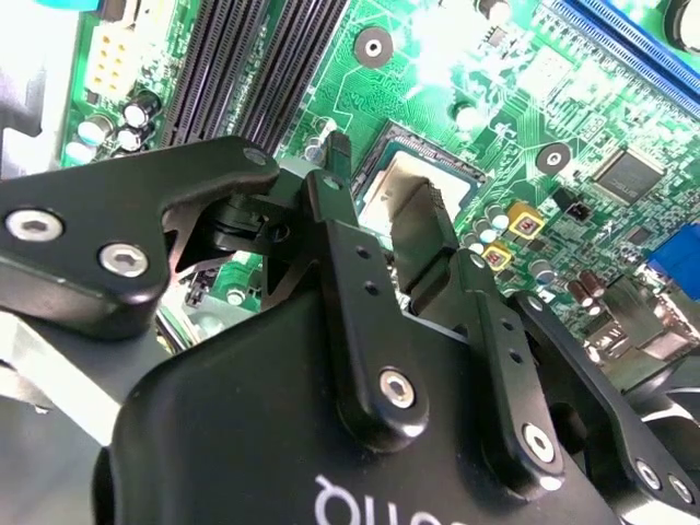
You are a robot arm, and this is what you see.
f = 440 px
Which lies at the greater depth: the point at x=178, y=208 or the point at x=649, y=358?
1) the point at x=178, y=208 2) the point at x=649, y=358
=> 2)
From the camera, how far is the point at x=198, y=360?
1) 62 mm 2) 132 mm
=> 1)
distance from camera to the point at x=666, y=394?
1) 304 mm 2) 617 mm 3) 150 mm 4) 1252 mm
=> 3)
What is the depth value of the point at x=641, y=413?
1) 741 mm 2) 344 mm 3) 160 mm 4) 74 mm
=> 3)
